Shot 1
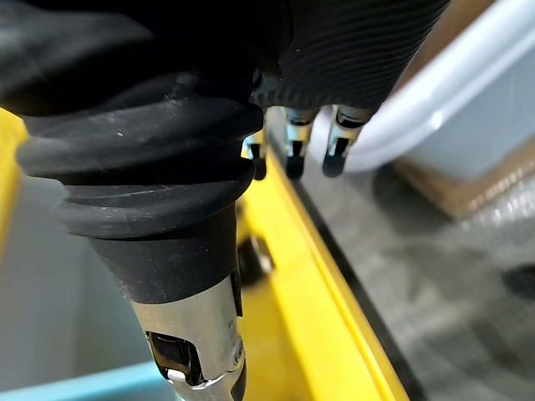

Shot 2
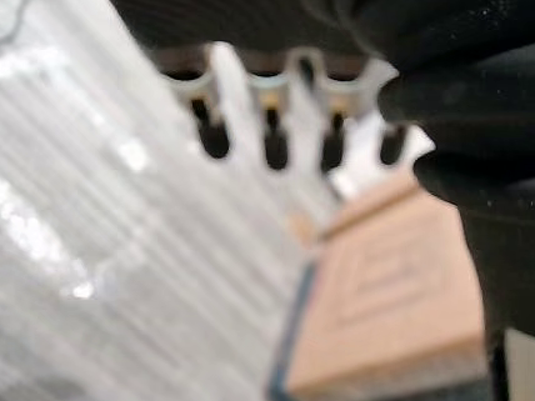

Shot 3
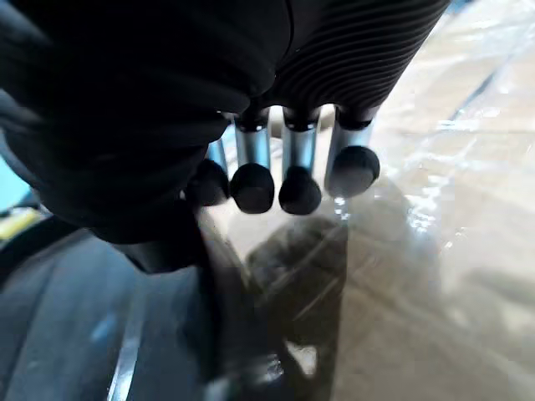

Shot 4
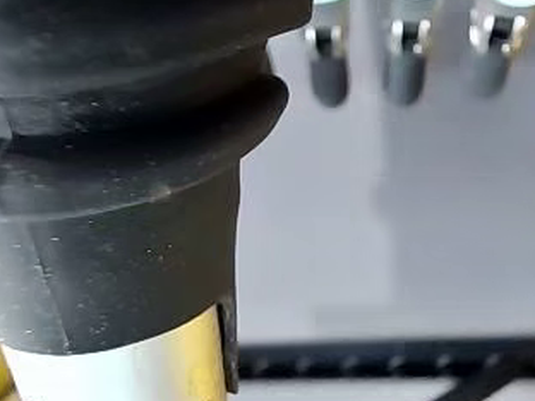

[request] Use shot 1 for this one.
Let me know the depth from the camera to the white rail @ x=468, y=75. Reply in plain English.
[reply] Relative to the camera, the white rail @ x=468, y=75 sits at a depth of 207 millimeters.
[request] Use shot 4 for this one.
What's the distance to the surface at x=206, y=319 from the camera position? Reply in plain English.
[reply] The camera sees the surface at x=206, y=319 at a depth of 87 millimeters.
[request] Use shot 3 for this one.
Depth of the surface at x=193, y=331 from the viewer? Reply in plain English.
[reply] The depth of the surface at x=193, y=331 is 149 millimeters.
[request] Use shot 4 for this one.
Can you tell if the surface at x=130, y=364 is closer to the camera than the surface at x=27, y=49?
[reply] Nope
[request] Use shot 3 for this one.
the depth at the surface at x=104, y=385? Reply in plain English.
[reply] The surface at x=104, y=385 lies at roughly 147 millimeters from the camera.
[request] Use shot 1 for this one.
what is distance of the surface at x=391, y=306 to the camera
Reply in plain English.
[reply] The range from the camera to the surface at x=391, y=306 is 572 millimeters.
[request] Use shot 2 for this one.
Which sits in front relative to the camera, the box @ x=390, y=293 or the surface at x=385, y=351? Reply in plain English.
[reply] Comparing the box @ x=390, y=293 with the surface at x=385, y=351, the nearer to the camera is the surface at x=385, y=351.
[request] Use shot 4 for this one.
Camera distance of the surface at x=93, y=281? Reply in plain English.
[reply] Seen from the camera, the surface at x=93, y=281 lies at a depth of 75 millimeters.
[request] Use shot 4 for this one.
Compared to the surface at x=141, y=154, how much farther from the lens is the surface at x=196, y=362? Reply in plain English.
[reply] With the surface at x=141, y=154 set to zero depth, the surface at x=196, y=362 sits at 26 millimeters.
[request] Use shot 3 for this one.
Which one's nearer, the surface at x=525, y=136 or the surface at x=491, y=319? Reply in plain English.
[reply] Between the surface at x=525, y=136 and the surface at x=491, y=319, the one that comes first in depth is the surface at x=491, y=319.
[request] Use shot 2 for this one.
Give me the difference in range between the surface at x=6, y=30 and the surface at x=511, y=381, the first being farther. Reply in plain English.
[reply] The surface at x=6, y=30 sits deeper in the scene than the surface at x=511, y=381, by 715 millimeters.
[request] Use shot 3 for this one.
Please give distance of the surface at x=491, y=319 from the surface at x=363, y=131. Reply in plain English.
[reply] Between the surface at x=491, y=319 and the surface at x=363, y=131, the distance is 83 millimeters.
